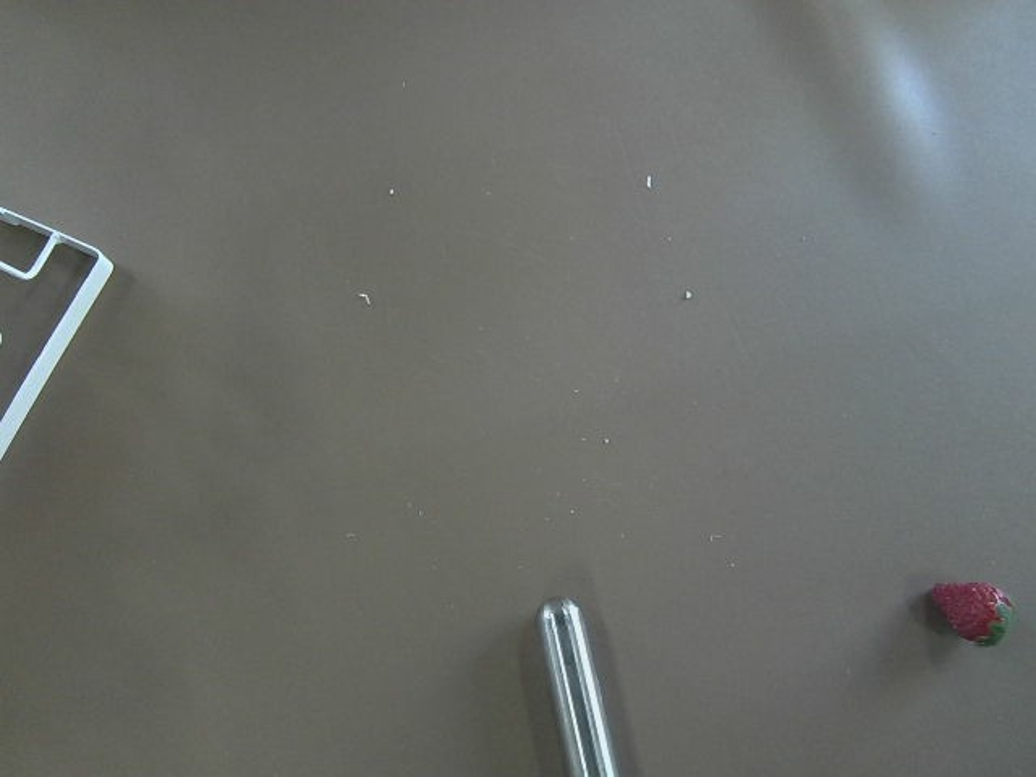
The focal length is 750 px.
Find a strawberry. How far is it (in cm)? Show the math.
Position in the image: (976, 607)
Edges: (972, 583), (972, 640)
Span in the image = 640 - 583 = 57 px
Physical span ≈ 2.8 cm
Distance from the camera = focal length × physical span / span in the image = 750 × 2.8 / 57 = 36.8 cm
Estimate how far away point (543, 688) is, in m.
0.364
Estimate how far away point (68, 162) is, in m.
0.394
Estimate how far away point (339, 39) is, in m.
0.430
